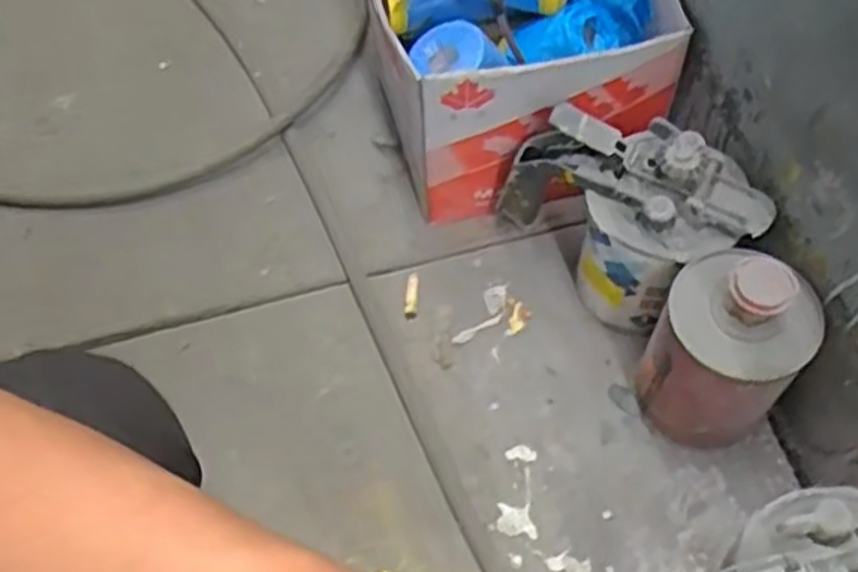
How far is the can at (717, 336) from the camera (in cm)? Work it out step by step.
Edge pixels: (778, 259), (673, 441)
Actual size ≈ 15.0 cm
Size in the image = √((778 - 673)² + (441 - 259)²) = 210 px
Focal length ≈ 900 px
Depth = focal length × actual size / size in the image = 900 × 15.0 / 210 = 64.3 cm
